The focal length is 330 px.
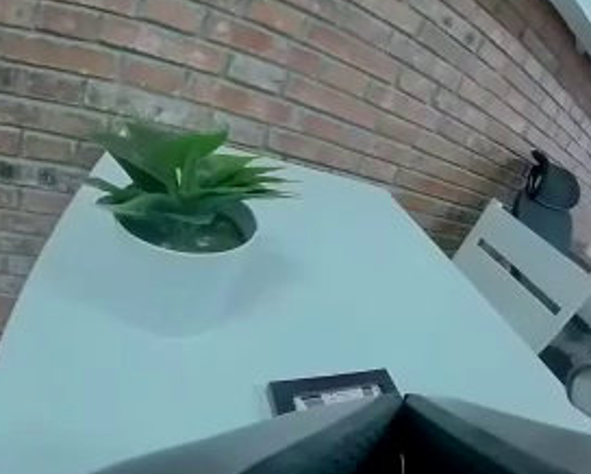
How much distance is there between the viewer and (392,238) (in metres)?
0.582

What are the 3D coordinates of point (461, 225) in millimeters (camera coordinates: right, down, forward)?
(569, -42, 1039)

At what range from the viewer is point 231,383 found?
258 millimetres

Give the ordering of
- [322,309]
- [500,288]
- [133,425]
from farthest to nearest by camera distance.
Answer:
1. [500,288]
2. [322,309]
3. [133,425]

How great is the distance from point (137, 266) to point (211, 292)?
0.184 feet

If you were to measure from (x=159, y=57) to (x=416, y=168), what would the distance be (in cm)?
66.7

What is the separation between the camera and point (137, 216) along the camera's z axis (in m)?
0.214

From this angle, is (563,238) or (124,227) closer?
(124,227)

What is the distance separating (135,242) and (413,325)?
31.6 centimetres

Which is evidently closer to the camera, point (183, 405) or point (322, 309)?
point (183, 405)

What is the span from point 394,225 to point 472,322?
0.273 metres

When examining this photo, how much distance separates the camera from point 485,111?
80.3 centimetres

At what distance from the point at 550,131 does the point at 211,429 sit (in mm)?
1276

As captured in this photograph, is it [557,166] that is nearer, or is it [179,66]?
[179,66]

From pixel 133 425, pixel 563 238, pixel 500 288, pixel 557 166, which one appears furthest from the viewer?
pixel 563 238

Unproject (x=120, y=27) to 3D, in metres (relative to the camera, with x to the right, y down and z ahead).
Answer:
(-0.331, -0.361, 0.533)

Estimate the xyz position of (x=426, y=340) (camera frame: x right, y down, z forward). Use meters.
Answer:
(0.152, 0.126, 0.362)

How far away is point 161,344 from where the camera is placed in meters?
0.269

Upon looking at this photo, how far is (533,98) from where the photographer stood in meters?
0.809

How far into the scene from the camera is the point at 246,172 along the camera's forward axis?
0.876 ft

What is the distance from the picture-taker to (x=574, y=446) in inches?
1.98

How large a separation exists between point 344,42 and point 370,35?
62 millimetres

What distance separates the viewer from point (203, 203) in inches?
8.81
